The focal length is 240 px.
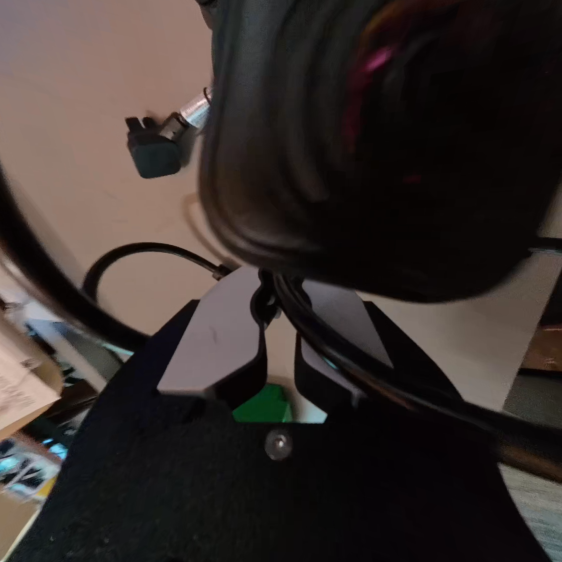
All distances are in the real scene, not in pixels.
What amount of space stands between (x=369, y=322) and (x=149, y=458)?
0.233 ft

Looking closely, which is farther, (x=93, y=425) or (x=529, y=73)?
(x=93, y=425)

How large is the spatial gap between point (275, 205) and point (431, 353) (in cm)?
29.2

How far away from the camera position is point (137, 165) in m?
0.179

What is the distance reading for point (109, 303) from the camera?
358mm

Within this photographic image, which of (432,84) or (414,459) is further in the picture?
(414,459)

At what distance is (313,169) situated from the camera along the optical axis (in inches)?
1.31

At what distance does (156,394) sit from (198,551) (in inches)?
1.34

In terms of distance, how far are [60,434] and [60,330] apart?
1.554 m

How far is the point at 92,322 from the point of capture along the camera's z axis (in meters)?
0.069

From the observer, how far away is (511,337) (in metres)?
0.224

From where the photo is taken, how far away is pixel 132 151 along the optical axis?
169mm

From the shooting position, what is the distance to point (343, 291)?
3.90 inches

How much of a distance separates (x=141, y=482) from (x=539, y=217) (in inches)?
2.87

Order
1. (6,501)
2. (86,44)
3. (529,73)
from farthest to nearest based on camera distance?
(6,501) → (86,44) → (529,73)

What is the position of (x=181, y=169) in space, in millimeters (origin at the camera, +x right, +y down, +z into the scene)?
(-89, -100, 213)

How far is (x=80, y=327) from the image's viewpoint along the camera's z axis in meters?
0.068

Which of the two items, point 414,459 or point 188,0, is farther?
point 188,0

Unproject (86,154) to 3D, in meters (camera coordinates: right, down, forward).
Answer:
(-0.186, -0.121, 0.228)

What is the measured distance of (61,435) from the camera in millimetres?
1429

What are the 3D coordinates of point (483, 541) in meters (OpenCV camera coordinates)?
(0.032, 0.041, 0.038)

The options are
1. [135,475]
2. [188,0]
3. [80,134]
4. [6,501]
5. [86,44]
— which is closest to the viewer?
[135,475]

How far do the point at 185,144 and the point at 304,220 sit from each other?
21.4cm
